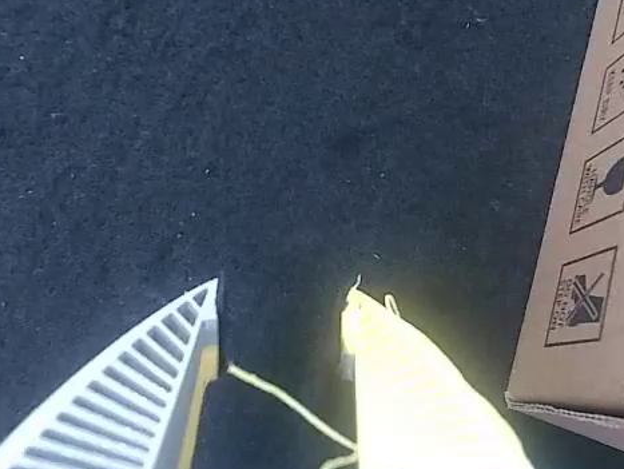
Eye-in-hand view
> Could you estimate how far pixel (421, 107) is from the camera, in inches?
7.1in.
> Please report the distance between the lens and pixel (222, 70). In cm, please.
17.2cm.
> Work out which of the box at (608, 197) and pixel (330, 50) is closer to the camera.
The box at (608, 197).
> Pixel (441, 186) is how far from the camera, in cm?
17.6cm.
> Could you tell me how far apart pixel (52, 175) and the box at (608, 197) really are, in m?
0.141m.
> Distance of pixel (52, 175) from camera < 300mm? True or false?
True.
